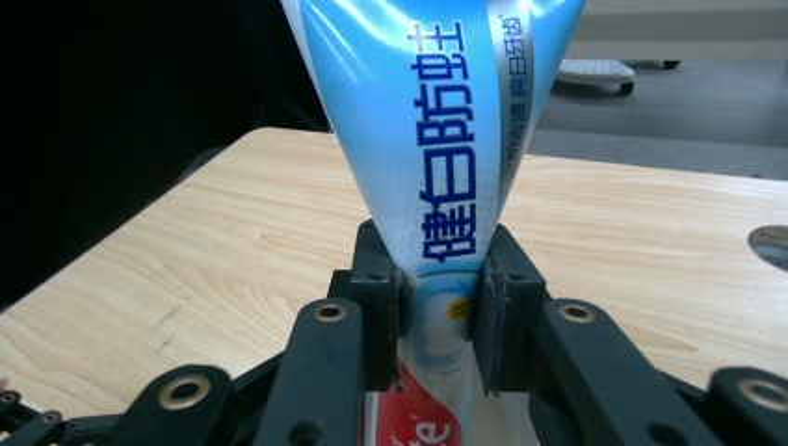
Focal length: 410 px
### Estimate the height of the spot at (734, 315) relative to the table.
about 0.0 centimetres

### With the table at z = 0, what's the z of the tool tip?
about 14.7 centimetres

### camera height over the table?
about 22.4 centimetres

